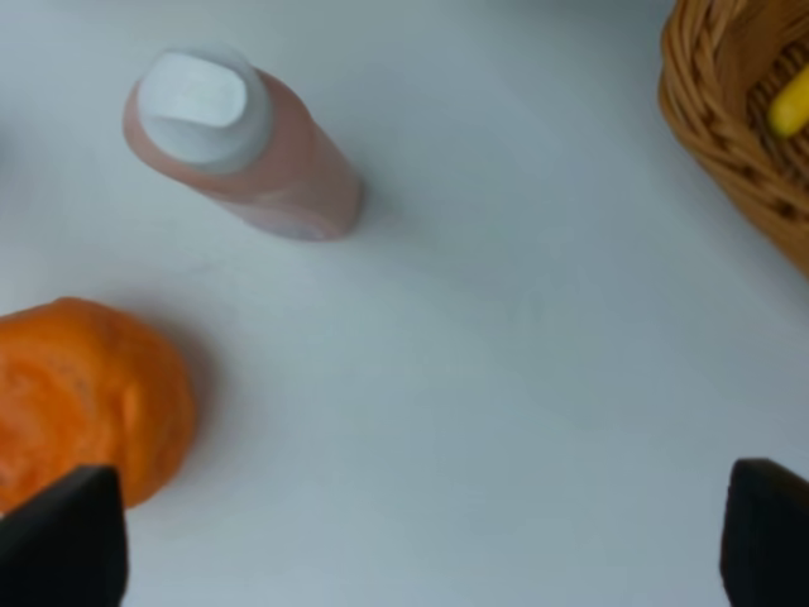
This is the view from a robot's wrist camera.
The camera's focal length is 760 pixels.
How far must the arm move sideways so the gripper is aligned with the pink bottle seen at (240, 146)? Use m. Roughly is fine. 0.04 metres to the left
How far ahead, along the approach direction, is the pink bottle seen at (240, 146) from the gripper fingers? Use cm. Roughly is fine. 7 centimetres
